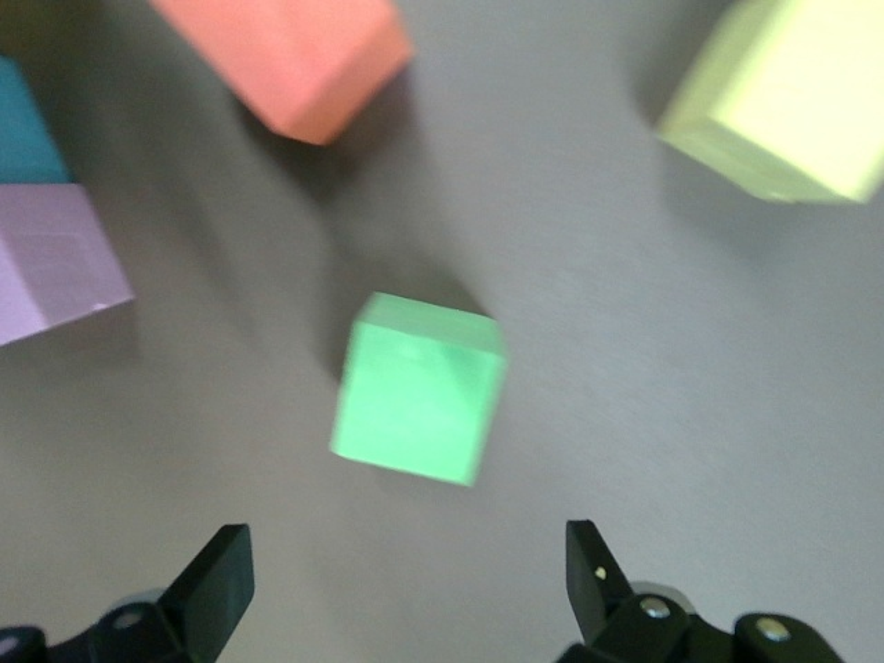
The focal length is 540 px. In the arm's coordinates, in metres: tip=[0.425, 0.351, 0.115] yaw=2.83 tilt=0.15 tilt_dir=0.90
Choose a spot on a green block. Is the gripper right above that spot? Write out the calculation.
Green block: pixel (419, 388)
Going straight down, the gripper lands at: (425, 439)
Gap right in the image: about -0.002 m
Gap up in the image: about 0.022 m
Image right, in the arm's axes = (cos(yaw), sin(yaw)) = (cos(2.83), sin(2.83)) = (-0.952, 0.307)
Image up, in the arm's axes = (-sin(yaw), cos(yaw)) = (-0.307, -0.952)
Move = gap right * image right + gap up * image up = -0.002 * (-0.952, 0.307) + 0.022 * (-0.307, -0.952) = (-0.005, -0.022) m
New position = tip + move = (0.425, 0.351) + (-0.005, -0.022) = (0.420, 0.329) m
Distance to move = sqrt((-0.005)^2 + (-0.022)^2) = 0.023 m
Lined up (within 0.02 m)? 0.023 >= 0.02, so no
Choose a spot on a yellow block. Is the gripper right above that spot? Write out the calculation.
Yellow block: pixel (783, 98)
Going straight down, the gripper lands at: (425, 439)
Gap right in the image: about 0.126 m
Gap up in the image: about 0.130 m
Image right, in the arm's axes = (cos(yaw), sin(yaw)) = (cos(2.83), sin(2.83)) = (-0.952, 0.307)
Image up, in the arm's axes = (-sin(yaw), cos(yaw)) = (-0.307, -0.952)
Move = gap right * image right + gap up * image up = 0.126 * (-0.952, 0.307) + 0.130 * (-0.307, -0.952) = (-0.160, -0.085) m
New position = tip + move = (0.425, 0.351) + (-0.160, -0.085) = (0.265, 0.266) m
Distance to move = sqrt((-0.160)^2 + (-0.085)^2) = 0.181 m
Lined up (within 0.02 m)? 0.181 >= 0.02, so no
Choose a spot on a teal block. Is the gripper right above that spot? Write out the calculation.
Teal block: pixel (29, 131)
Going straight down, the gripper lands at: (425, 439)
Gap right in the image: about -0.179 m
Gap up in the image: about 0.128 m
Image right, in the arm's axes = (cos(yaw), sin(yaw)) = (cos(2.83), sin(2.83)) = (-0.952, 0.307)
Image up, in the arm's axes = (-sin(yaw), cos(yaw)) = (-0.307, -0.952)
Move = gap right * image right + gap up * image up = -0.179 * (-0.952, 0.307) + 0.128 * (-0.307, -0.952) = (0.131, -0.177) m
New position = tip + move = (0.425, 0.351) + (0.131, -0.177) = (0.556, 0.174) m
Distance to move = sqrt(0.131^2 + (-0.177)^2) = 0.220 m
Lined up (within 0.02 m)? 0.220 >= 0.02, so no
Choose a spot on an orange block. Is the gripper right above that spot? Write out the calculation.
Orange block: pixel (293, 55)
Going straight down, the gripper lands at: (425, 439)
Gap right in the image: about -0.043 m
Gap up in the image: about 0.146 m
Image right, in the arm's axes = (cos(yaw), sin(yaw)) = (cos(2.83), sin(2.83)) = (-0.952, 0.307)
Image up, in the arm's axes = (-sin(yaw), cos(yaw)) = (-0.307, -0.952)
Move = gap right * image right + gap up * image up = -0.043 * (-0.952, 0.307) + 0.146 * (-0.307, -0.952) = (-0.004, -0.152) m
New position = tip + move = (0.425, 0.351) + (-0.004, -0.152) = (0.421, 0.199) m
Distance to move = sqrt((-0.004)^2 + (-0.152)^2) = 0.152 m
Lined up (within 0.02 m)? 0.152 >= 0.02, so no
